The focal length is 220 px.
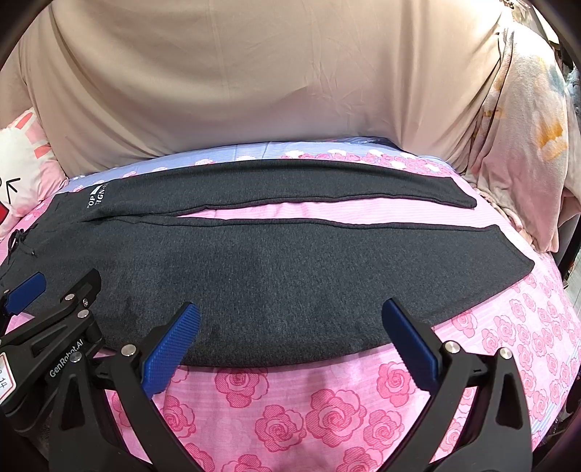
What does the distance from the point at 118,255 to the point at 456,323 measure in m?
0.38

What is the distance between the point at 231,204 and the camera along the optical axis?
286 millimetres

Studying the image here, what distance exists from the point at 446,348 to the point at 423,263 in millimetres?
178

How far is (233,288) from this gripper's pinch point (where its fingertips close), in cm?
8.3

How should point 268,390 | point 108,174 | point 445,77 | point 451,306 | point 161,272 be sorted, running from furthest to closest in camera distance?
point 108,174, point 445,77, point 161,272, point 451,306, point 268,390

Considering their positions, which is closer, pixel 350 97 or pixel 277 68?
pixel 277 68

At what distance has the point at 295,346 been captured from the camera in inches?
6.01

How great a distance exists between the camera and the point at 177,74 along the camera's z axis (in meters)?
0.30

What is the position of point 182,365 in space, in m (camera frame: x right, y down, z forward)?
(-0.081, 0.096, 0.134)

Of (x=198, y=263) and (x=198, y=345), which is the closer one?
(x=198, y=345)

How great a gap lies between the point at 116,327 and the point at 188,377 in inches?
3.52

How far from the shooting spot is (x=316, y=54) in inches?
12.33

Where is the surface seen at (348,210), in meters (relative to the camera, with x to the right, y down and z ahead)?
(0.073, -0.036, 0.277)

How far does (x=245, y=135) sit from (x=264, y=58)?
18.4 cm

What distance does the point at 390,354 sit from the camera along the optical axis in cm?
14.4

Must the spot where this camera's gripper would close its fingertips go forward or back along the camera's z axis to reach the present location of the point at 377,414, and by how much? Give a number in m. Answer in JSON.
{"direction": "back", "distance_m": 0.020}

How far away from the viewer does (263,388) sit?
128mm

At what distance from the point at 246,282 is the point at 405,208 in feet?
0.77

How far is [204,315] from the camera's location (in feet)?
0.56

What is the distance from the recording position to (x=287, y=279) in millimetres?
204

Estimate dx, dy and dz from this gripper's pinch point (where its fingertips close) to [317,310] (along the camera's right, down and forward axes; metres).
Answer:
(0.021, 0.023, 0.049)

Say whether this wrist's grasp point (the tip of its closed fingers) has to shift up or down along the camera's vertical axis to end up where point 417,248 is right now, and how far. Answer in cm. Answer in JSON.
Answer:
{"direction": "up", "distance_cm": 2.4}

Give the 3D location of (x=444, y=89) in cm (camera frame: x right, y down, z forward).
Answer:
(35.5, -34.2, 33.6)

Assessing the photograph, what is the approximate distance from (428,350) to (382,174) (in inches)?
14.13

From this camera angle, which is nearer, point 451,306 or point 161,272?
point 451,306

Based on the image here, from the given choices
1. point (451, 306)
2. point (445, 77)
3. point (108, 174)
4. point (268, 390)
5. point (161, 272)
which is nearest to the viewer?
point (268, 390)

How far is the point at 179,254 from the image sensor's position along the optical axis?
22.2 centimetres
